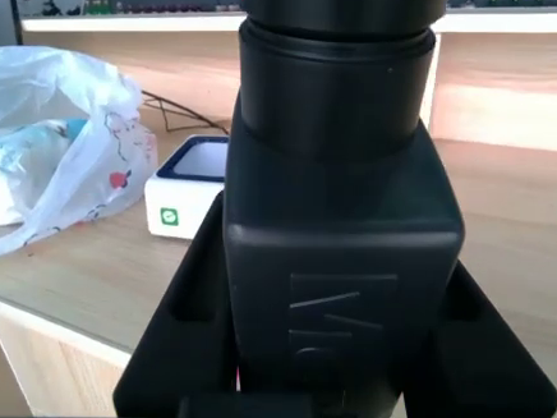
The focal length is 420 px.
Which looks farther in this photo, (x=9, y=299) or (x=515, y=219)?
(x=515, y=219)

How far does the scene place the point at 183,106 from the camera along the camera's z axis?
0.765m

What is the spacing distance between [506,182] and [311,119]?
20.08 inches

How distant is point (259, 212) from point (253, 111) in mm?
19

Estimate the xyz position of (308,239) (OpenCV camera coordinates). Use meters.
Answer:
(0.004, 0.004, 0.061)

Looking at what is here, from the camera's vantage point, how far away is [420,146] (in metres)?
0.074

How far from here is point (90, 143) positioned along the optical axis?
440 millimetres

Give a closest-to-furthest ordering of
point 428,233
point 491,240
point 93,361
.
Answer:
point 428,233
point 93,361
point 491,240

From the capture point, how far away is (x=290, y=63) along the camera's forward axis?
0.201 ft

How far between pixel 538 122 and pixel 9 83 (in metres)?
0.662

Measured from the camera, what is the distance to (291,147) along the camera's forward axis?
69mm

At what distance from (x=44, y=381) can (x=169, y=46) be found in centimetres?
55.8

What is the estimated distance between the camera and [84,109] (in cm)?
57.0

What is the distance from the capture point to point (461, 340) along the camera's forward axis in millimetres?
78

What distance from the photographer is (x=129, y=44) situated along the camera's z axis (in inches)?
29.53

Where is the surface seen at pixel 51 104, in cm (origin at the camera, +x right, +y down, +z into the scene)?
(-30.8, -14.3, 56.6)

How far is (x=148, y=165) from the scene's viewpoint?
1.599 feet

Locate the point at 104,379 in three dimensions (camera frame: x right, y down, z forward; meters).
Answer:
(-0.129, 0.126, 0.308)

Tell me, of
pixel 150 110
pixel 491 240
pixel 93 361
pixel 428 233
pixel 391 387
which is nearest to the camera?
pixel 428 233

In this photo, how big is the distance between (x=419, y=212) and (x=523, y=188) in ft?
1.638

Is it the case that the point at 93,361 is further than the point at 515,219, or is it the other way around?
the point at 515,219

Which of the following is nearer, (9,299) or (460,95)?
(9,299)

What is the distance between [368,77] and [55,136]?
512 mm
